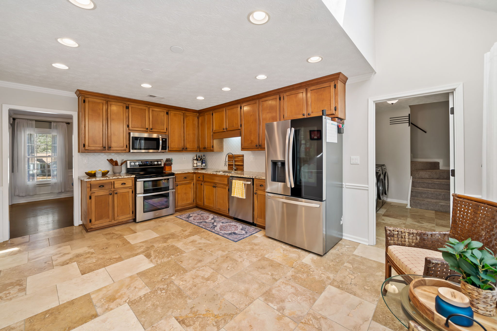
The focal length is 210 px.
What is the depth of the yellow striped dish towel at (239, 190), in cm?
387.7
